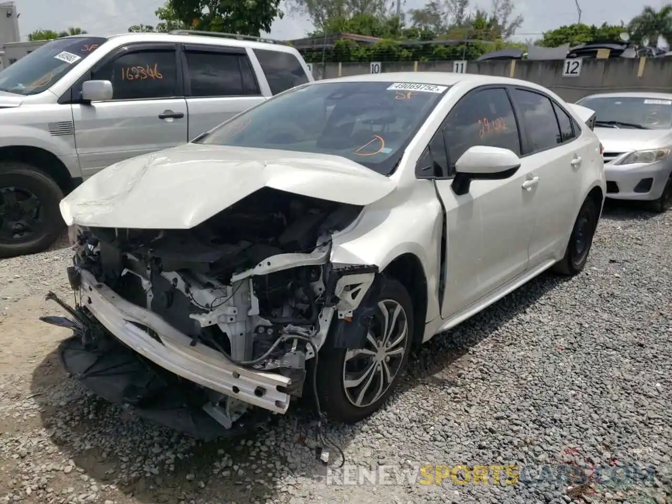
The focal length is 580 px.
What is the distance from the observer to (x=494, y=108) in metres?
3.85

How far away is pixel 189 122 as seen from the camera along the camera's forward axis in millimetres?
5910

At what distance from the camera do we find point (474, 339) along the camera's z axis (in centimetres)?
394

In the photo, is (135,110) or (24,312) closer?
(24,312)

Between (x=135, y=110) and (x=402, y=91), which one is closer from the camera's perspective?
(x=402, y=91)

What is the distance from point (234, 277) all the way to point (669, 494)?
215cm

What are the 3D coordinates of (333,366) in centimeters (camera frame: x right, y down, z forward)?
(-1, 52, 262)

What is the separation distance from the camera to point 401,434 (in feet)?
9.52

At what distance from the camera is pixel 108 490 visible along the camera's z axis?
2434 millimetres

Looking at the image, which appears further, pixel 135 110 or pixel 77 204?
pixel 135 110

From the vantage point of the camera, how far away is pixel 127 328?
8.41ft

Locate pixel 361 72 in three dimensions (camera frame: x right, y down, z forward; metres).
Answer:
(0.88, -6.23, 20.03)

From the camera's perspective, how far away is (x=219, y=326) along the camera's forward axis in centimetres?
248

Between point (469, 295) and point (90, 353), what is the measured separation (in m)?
2.16

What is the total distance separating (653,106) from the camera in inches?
336

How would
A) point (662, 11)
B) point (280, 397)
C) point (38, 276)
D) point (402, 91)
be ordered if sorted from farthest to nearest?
point (662, 11), point (38, 276), point (402, 91), point (280, 397)

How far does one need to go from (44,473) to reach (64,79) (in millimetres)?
3934

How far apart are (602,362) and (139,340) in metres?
2.84

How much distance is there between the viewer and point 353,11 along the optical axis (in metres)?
57.7

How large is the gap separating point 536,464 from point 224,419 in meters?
1.48

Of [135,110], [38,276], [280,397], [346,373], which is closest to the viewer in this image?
[280,397]

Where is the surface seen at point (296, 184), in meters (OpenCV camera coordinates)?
(-0.17, -0.30, 2.54)

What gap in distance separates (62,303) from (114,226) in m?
0.97
